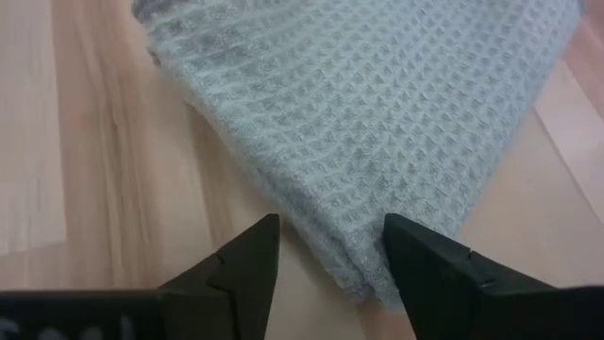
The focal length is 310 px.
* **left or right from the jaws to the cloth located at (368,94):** right
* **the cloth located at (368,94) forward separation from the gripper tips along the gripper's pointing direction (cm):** 4.1
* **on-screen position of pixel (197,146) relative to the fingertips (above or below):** above
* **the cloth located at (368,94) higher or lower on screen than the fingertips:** higher
